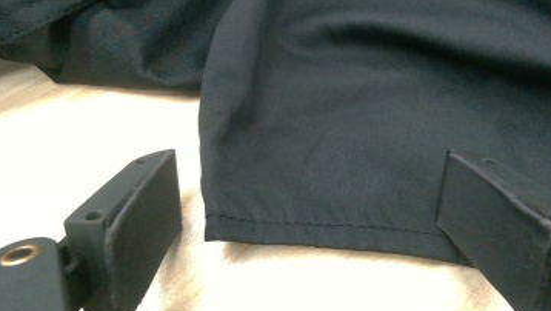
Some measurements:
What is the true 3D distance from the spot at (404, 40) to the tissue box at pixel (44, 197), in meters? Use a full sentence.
I can't answer that: there isn't a tissue box in the photo.
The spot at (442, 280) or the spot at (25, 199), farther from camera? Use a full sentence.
Seen from the camera, of the spot at (442, 280) and the spot at (25, 199) the further one is the spot at (25, 199).
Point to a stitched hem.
(319, 228)
